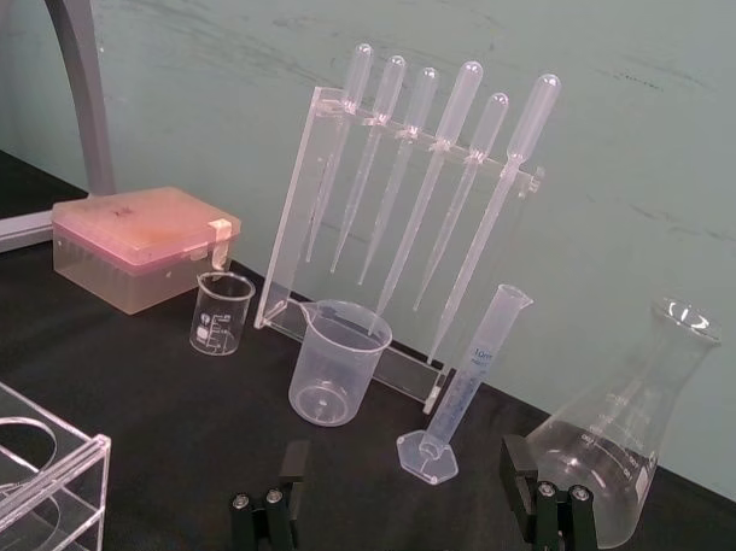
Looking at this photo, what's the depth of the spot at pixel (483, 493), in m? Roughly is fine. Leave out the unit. 0.30
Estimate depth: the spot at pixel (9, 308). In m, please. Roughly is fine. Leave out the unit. 0.32
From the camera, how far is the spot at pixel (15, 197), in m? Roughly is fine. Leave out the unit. 0.45
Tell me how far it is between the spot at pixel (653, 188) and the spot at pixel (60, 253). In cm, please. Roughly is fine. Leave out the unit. 60
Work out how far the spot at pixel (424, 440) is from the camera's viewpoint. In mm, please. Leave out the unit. 313
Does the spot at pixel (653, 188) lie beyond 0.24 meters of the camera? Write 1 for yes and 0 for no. 1
